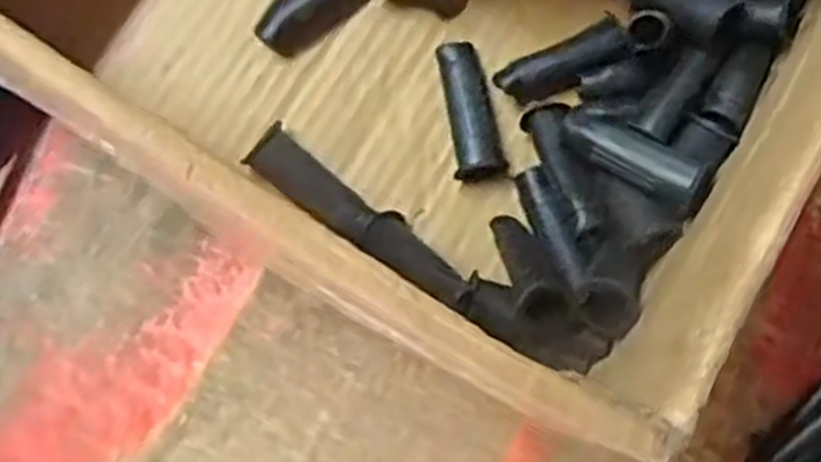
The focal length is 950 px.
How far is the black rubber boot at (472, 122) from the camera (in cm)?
42.4
